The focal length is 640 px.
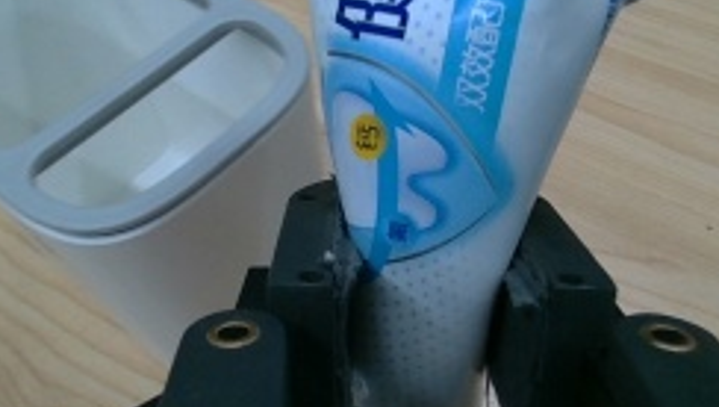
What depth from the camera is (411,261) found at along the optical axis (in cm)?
8.1

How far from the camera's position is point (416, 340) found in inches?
3.36

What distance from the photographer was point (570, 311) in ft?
0.243

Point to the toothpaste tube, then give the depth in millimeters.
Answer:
(431, 154), 74 millimeters

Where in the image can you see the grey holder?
(54, 107)

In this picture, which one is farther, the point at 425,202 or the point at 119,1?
the point at 119,1

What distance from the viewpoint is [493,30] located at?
6.6cm

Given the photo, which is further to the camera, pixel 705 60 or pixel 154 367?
pixel 705 60

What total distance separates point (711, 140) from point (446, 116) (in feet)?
0.814

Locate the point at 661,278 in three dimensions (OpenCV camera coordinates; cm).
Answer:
(11.3, 2.8, 23.8)

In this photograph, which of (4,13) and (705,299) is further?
(705,299)

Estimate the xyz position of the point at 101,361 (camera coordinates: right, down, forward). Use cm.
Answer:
(-9.5, 5.8, 23.4)

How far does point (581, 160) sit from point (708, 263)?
0.064 meters

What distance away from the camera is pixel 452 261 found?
0.080 meters

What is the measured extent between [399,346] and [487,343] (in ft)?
0.043

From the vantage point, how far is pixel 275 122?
144 mm

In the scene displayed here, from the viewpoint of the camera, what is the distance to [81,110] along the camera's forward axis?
0.148m

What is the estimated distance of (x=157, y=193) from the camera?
0.131m

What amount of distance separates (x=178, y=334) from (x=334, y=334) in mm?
112
